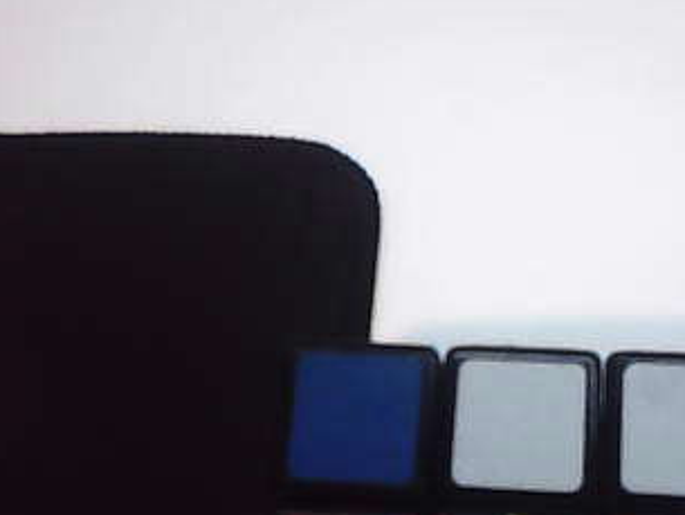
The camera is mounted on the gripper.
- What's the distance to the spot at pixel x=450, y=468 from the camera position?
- 115 millimetres
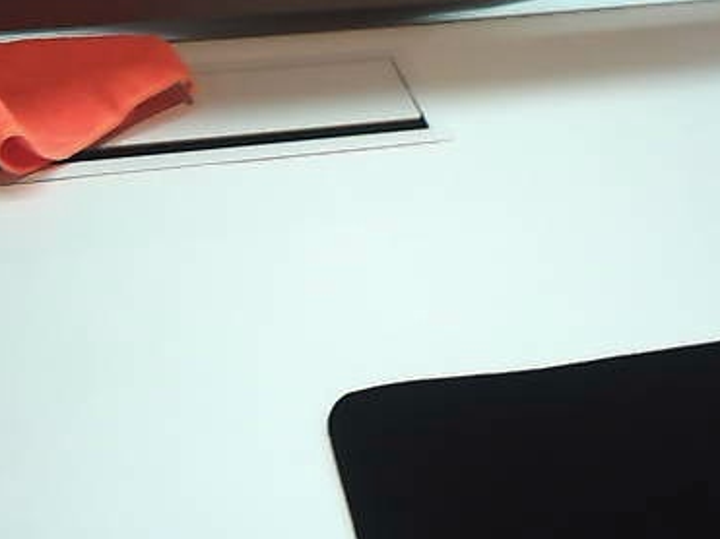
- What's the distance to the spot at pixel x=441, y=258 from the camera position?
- 469 millimetres
